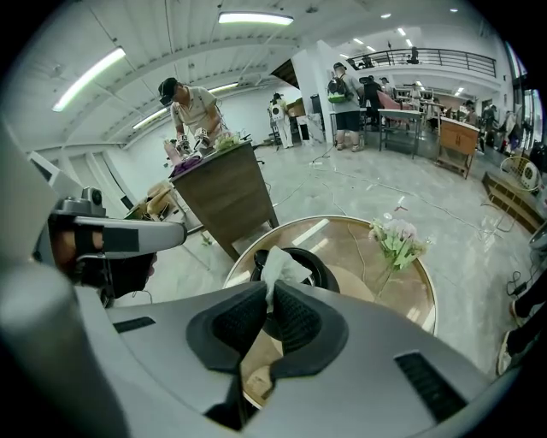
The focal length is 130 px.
Question: How far do you reckon point (332, 239) is from point (168, 227), in inches?
Answer: Somewhere around 17.3 in.

Question: What's the camera depth reading for the person at pixel (192, 107), in inches?
Answer: It's 34.1 in away.

Question: If I'm looking through this camera, how far away is point (168, 227), in inches?
Answer: The camera is 4.1 in from point (168, 227).

Question: Determine whether point (269, 115) is located at a distance greater than 90 in from the camera.
Answer: yep

